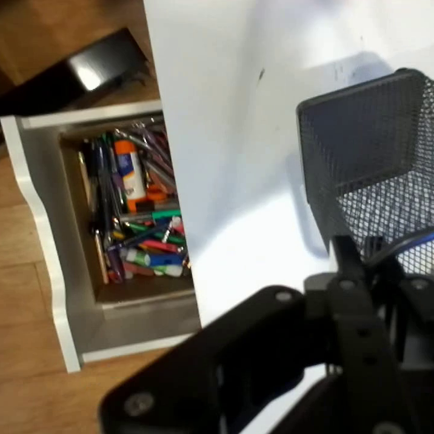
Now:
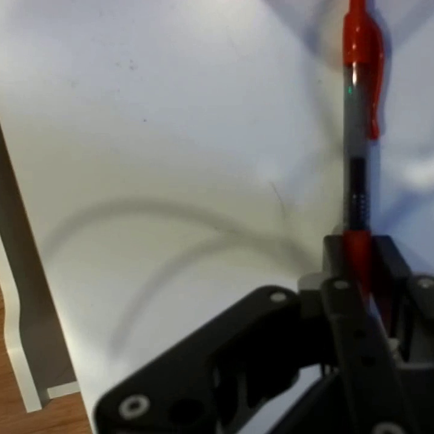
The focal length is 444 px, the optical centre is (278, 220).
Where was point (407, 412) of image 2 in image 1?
on the gripper
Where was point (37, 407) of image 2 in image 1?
[76, 369]
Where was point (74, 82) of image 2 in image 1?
[229, 203]
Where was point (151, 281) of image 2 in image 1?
hidden
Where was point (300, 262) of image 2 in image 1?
hidden
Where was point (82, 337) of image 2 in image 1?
hidden
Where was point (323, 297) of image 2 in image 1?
on the gripper
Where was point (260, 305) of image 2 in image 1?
on the gripper
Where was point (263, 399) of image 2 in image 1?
on the gripper
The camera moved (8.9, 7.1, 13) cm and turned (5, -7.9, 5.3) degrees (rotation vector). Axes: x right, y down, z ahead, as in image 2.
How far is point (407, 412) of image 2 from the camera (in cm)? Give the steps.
Same point in image 1: it moves with the camera, so can't triangulate
Depth ≈ 7.3 cm
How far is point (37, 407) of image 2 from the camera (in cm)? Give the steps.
Same point in image 1: (76, 369)
Lens distortion: small
Without the rotation = (76, 369) rotated by (-5, 7.9, -5.3) degrees = (156, 420)
Disparity in x = 156 - 37 = 119 px
Pixels from centre = 156 - 278 = -122 px
Depth = (focal length · move right - pixels from centre · move ahead) / disparity = (444 · 8.9 - (-122) · 13) / 119 = (3951.6 - (-1586)) / 119 = 5537.6 / 119 = 46.5 cm
